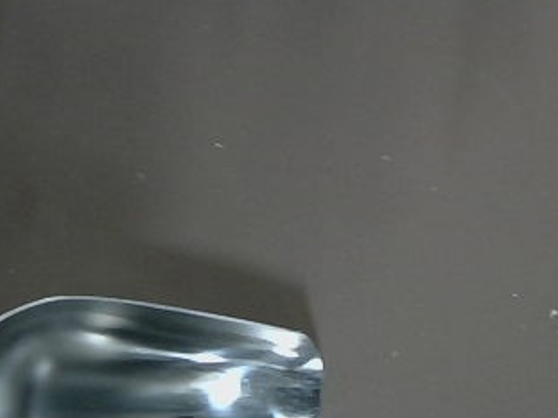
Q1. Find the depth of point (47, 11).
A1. 33.5 cm

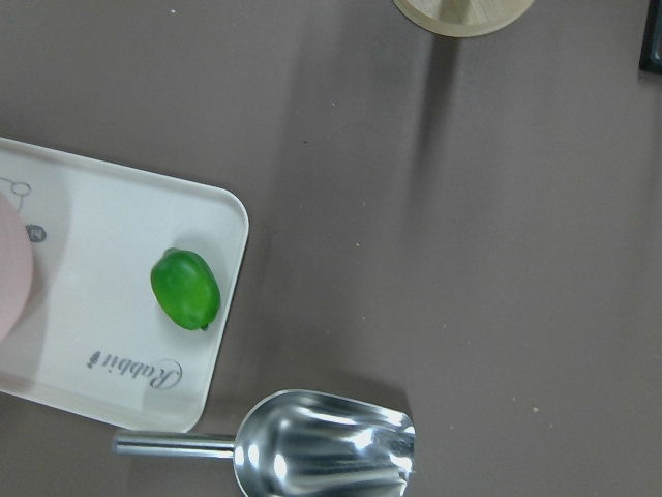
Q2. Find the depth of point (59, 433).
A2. 42.8 cm

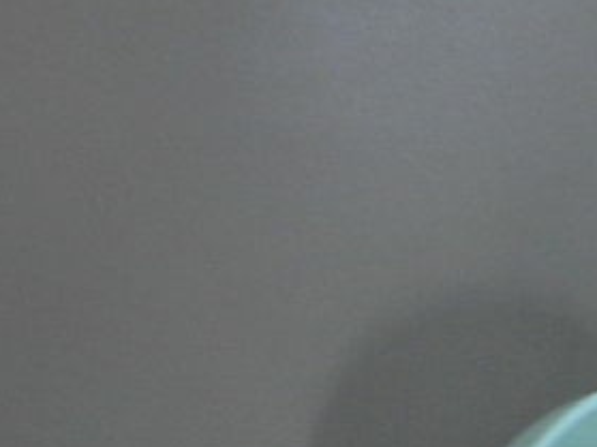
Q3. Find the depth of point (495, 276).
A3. 35.5 cm

